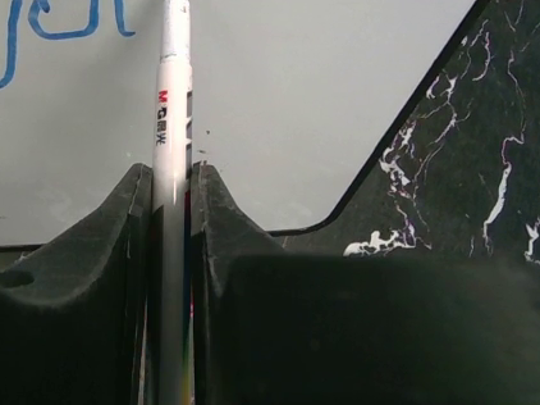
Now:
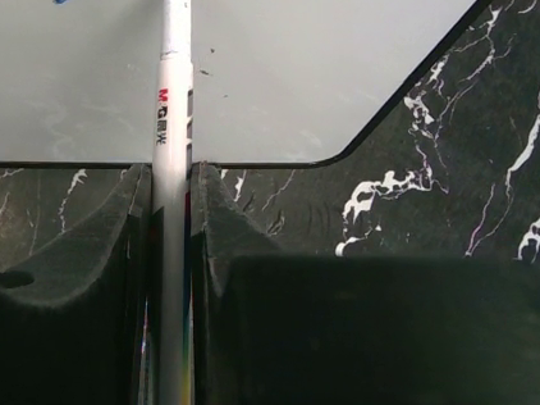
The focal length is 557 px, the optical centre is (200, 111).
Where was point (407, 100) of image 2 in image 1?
[383, 164]
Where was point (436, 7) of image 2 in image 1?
[391, 82]
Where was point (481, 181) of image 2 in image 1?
[461, 235]
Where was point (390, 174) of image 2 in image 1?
[376, 235]
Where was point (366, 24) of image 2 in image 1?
[335, 100]
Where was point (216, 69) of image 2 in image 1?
[212, 147]
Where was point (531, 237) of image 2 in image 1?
hidden
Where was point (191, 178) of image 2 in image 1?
on the gripper
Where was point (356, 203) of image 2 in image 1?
hidden
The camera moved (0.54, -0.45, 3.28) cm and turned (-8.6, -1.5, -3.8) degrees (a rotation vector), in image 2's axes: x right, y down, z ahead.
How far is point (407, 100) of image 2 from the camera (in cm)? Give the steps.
In image 1: (383, 164)
Lens distortion: small
With the camera's turn undone = (383, 164) rotated by (8.6, 1.5, 3.8) degrees = (397, 93)
Disparity in x = 397 - 407 = -10 px
Pixels from centre = 397 - 200 = 197 px
Depth = (focal length × move right - pixels from centre × move ahead) / disparity = (557 × 0.54 - 197 × 3.28) / (-10) = (300.78 - 646.16) / (-10) = -345.38 / (-10) = 34.5 cm
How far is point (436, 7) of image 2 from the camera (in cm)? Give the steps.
In image 1: (391, 82)
Lens distortion: small
With the camera's turn undone = (391, 82) rotated by (8.6, 1.5, 3.8) degrees = (415, 10)
Disparity in x = 415 - 436 = -21 px
Pixels from centre = 415 - 200 = 215 px
Depth = (focal length × move right - pixels from centre × move ahead) / disparity = (557 × 0.54 - 215 × 3.28) / (-21) = (300.78 - 705.2) / (-21) = -404.42 / (-21) = 19.3 cm
